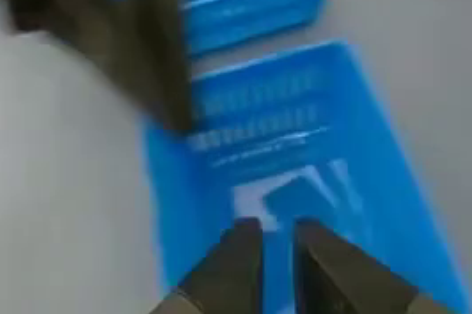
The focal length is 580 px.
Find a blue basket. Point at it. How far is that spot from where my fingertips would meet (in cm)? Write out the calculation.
Where the fingertips would meet: at (278, 243), depth ≈ 11.0 cm
Blue basket: at (288, 157), depth ≈ 33.9 cm
Forward = object depth − fingertip depth = 33.9 − 11.0 = 22.9 cm
Right of the fingertips ≈ 2.7 cm
Down from the fingertips ≈ -1.1 cm
Distance = √(forward² + right² + down²) = √(22.9² + 2.7² + (-1.1)²) = 23.1 cm
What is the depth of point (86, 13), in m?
0.186
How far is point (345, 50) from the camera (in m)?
0.298
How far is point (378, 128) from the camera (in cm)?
28.1
